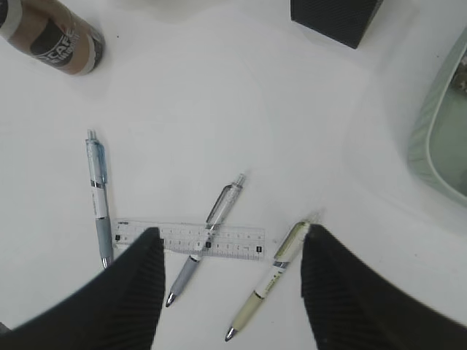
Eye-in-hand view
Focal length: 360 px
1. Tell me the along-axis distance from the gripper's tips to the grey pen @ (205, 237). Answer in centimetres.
18.6
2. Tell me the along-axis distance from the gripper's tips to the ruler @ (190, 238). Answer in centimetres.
19.0
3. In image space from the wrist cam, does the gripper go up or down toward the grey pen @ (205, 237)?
down
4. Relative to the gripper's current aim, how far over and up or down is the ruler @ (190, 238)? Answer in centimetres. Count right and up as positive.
(-3.7, -14.1)
